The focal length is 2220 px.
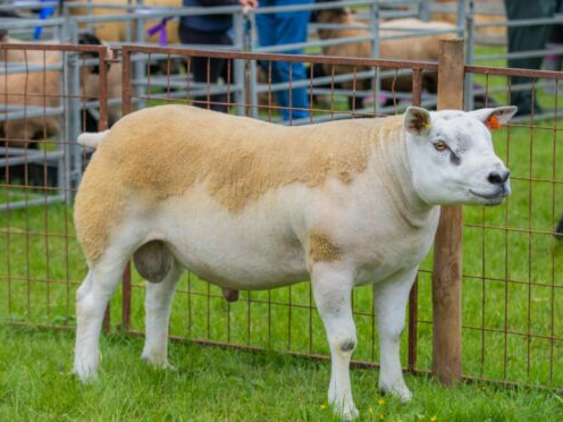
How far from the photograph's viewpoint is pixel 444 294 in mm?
9835

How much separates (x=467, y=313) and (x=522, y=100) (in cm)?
1297

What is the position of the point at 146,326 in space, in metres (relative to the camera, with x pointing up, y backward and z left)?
(-0.54, -10.34, 0.63)

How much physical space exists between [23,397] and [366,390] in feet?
4.92

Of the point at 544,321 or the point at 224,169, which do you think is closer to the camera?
the point at 224,169

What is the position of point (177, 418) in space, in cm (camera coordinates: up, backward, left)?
(-84, -897, 42)

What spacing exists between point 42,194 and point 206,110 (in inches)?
325

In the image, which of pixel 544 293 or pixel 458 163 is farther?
pixel 544 293

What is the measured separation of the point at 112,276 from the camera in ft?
32.0

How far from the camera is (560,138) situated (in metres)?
20.9

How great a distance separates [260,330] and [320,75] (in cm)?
1389

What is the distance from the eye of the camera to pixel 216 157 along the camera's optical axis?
368 inches

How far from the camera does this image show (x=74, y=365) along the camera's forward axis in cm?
1000

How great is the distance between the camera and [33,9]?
23863 millimetres

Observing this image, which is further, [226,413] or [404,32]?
[404,32]

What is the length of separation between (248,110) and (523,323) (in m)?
4.61

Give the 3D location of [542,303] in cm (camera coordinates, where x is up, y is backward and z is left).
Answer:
(-52, -1249, -147)

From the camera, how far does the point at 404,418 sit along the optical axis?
8726mm

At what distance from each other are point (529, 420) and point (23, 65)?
8.96 metres

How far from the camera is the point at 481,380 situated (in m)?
9.94

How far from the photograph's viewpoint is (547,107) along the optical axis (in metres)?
25.2

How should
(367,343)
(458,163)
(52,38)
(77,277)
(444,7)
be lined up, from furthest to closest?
(444,7) > (52,38) > (77,277) > (367,343) > (458,163)

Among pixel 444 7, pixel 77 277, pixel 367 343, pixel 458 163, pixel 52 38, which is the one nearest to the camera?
pixel 458 163
